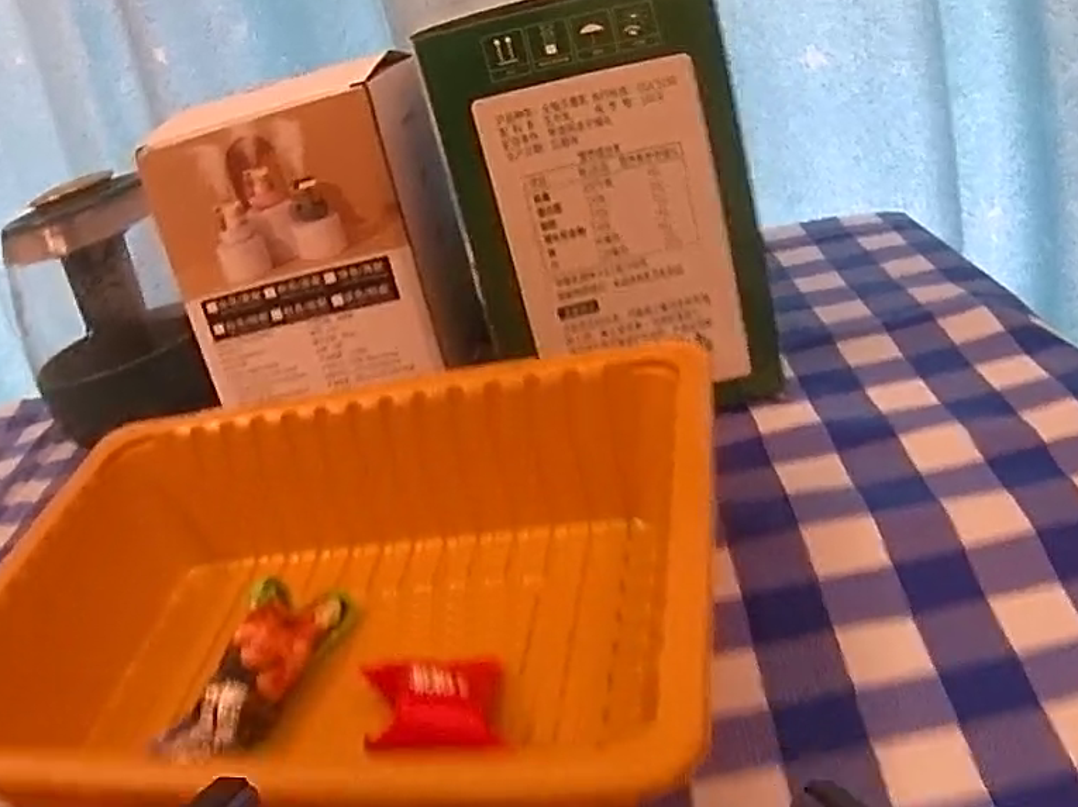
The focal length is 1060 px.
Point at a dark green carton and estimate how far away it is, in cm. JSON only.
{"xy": [586, 126], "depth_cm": 41.1}
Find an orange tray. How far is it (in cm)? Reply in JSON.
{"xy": [516, 514], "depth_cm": 42.4}
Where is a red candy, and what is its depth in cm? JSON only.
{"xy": [438, 704], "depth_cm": 32.0}
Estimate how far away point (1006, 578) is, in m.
0.338
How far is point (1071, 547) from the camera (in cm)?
34.2
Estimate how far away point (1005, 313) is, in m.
0.492
